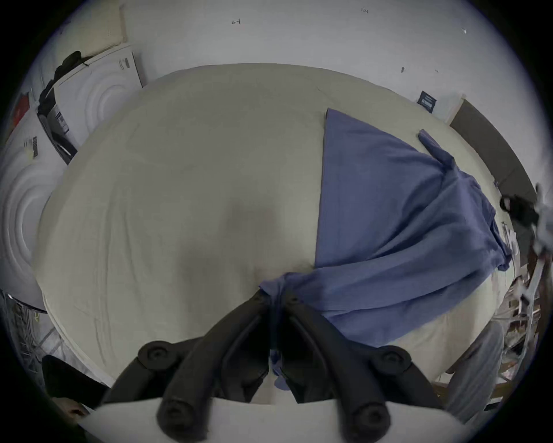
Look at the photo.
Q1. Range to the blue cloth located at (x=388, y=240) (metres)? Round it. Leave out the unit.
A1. 0.16

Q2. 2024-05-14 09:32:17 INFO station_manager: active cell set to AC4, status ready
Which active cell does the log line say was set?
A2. The active cell was set to AC4.

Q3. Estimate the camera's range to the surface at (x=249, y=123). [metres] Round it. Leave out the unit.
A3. 0.22

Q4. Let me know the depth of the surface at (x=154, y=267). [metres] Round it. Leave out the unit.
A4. 0.12

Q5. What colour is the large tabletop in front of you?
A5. The tabletop is a pale beige or cream colour.

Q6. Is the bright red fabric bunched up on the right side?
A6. No, the fabric there is blue-purple.

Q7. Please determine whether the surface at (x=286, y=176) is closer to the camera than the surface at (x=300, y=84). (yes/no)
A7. Yes.

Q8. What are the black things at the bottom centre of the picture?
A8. Your gripper's fingers

